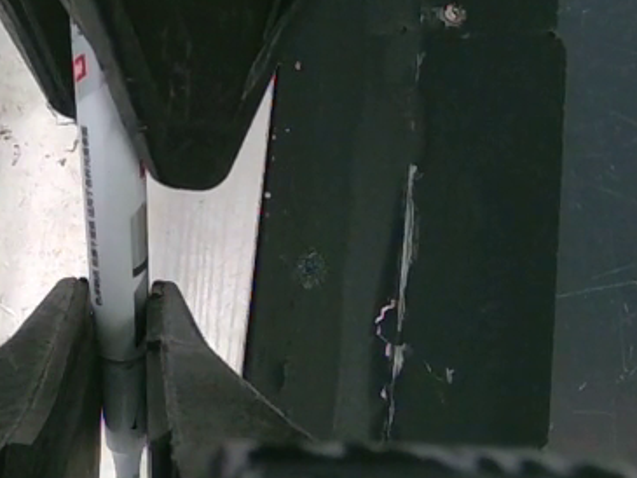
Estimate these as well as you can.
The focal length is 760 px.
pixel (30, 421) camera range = 8 cm
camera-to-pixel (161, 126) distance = 10 cm
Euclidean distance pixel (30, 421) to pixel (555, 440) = 31 cm
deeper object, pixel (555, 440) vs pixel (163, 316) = Pixel (555, 440)
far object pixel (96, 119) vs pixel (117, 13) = Pixel (96, 119)
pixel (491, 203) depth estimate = 35 cm
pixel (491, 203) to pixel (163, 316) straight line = 26 cm
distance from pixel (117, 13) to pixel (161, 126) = 2 cm
